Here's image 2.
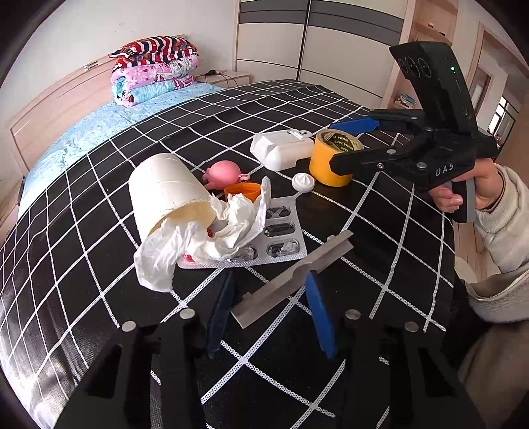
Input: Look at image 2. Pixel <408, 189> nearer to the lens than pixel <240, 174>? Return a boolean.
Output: false
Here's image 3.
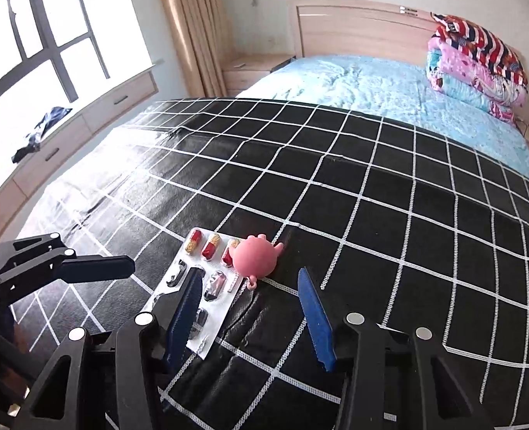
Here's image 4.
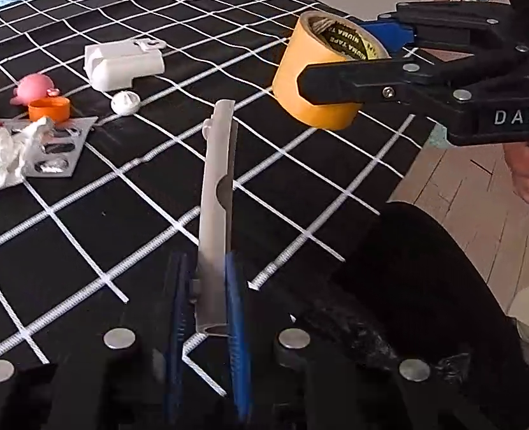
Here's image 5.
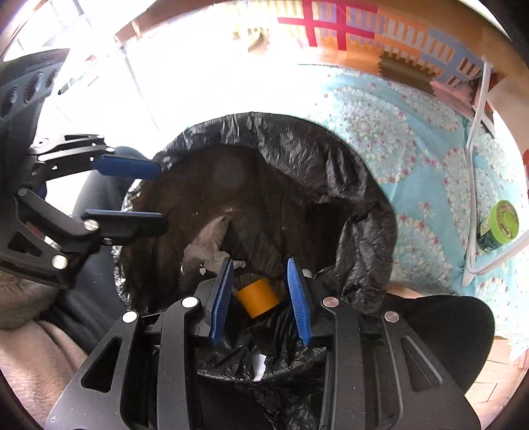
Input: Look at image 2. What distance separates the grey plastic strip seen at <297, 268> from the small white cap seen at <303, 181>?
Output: 8.3 cm
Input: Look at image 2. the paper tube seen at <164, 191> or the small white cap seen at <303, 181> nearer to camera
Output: the paper tube
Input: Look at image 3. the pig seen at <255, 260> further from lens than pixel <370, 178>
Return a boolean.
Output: false
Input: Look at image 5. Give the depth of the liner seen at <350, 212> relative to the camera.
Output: 13.3 cm
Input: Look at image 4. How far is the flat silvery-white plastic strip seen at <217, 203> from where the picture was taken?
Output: 13.9 cm
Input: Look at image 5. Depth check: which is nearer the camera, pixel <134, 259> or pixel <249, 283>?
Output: pixel <134, 259>
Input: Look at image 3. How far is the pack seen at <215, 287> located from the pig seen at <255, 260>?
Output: 3.5 cm
